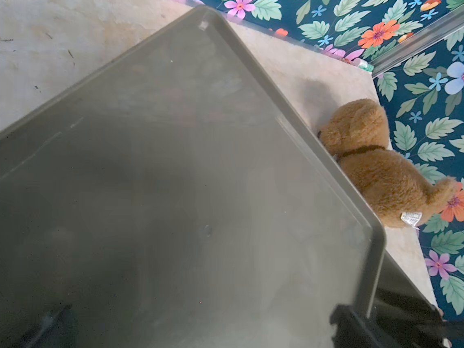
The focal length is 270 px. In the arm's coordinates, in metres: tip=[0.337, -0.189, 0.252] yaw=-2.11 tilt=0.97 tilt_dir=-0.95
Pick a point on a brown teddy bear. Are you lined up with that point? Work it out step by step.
Brown teddy bear: pixel (397, 191)
Spot straight below the gripper: (176, 312)
Error right in the image ≈ 0.399 m
Error up in the image ≈ 0.133 m
Image right, in the arm's axes = (cos(yaw), sin(yaw)) = (cos(-2.11), sin(-2.11)) = (-0.513, -0.858)
Image up, in the arm's axes = (-sin(yaw), cos(yaw)) = (0.858, -0.513)
Move = error right × image right + error up × image up = 0.399 × (-0.513, -0.858) + 0.133 × (0.858, -0.513) = (-0.091, -0.411) m
Goal = tip + move = (0.337, -0.189) + (-0.091, -0.411) = (0.246, -0.600) m
Distance to move = √((-0.091)² + (-0.411)²) = 0.421 m
Lined up (within 0.02 m)? 0.421 ≥ 0.02, so no
